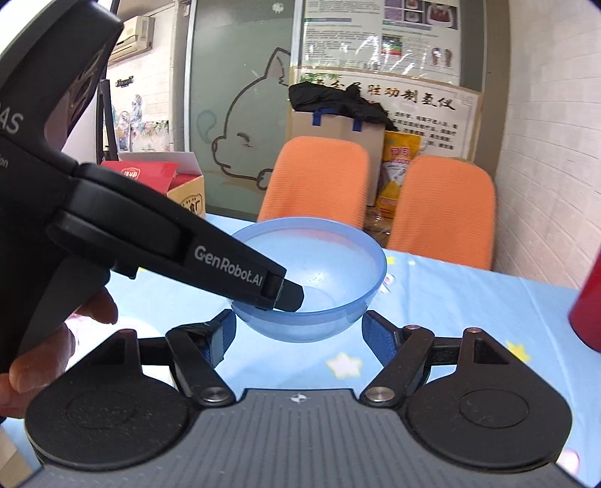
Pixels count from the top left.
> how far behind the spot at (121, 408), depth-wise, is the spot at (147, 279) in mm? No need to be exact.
The spot at (147, 279) is 342 mm farther back.
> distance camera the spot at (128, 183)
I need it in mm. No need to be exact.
Close to 62 mm.
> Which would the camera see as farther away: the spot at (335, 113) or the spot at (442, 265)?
It's the spot at (335, 113).
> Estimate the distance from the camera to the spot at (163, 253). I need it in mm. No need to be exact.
71 mm or so.
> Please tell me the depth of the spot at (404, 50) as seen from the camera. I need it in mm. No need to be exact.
Somewhere near 1015 mm.
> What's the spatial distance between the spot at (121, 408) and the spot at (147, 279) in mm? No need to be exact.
approx 396 mm
